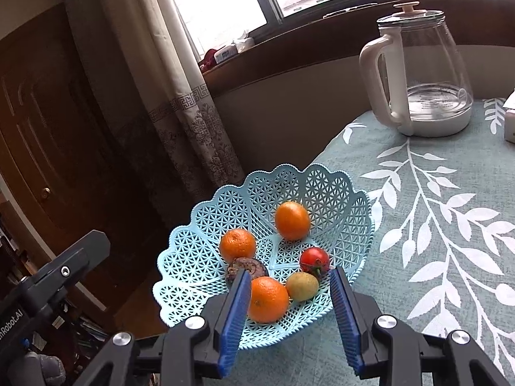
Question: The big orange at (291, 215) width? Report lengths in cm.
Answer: 3.6 cm

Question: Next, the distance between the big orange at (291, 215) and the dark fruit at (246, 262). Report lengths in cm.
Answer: 6.6 cm

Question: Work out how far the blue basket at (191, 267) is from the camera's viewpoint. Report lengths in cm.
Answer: 25.5 cm

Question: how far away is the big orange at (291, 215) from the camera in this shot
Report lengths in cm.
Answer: 25.8 cm

